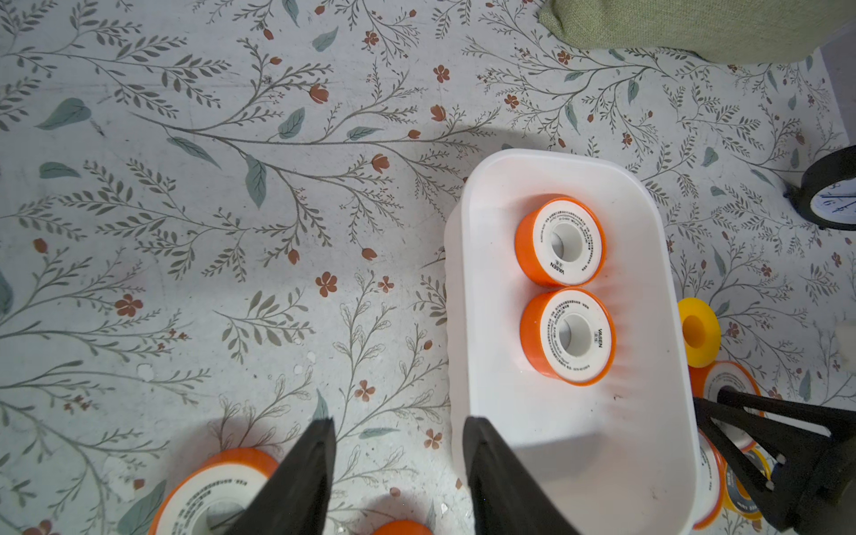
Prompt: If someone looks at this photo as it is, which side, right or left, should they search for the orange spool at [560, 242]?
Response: right

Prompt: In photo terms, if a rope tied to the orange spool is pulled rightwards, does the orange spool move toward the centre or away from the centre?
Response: away from the centre

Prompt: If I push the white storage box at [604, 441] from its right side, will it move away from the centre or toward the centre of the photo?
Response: toward the centre

